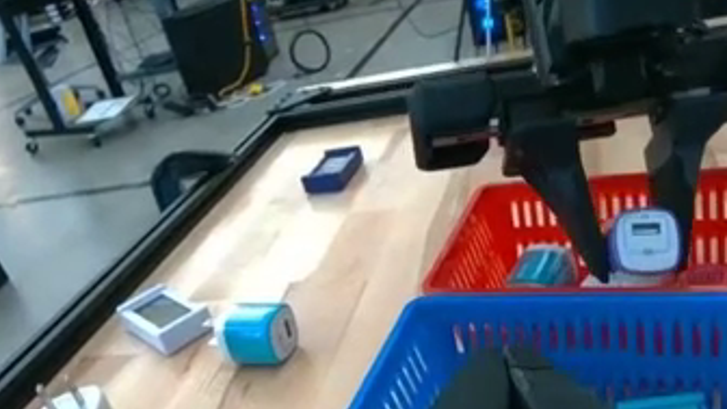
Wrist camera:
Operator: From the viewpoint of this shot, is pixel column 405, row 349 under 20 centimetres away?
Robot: No
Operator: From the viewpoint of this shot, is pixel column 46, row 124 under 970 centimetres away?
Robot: Yes
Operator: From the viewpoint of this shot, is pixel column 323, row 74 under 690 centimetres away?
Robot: Yes
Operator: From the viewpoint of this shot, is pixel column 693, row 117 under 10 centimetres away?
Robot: No
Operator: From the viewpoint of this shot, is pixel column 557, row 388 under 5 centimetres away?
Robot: No
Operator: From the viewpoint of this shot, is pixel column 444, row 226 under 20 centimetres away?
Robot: No
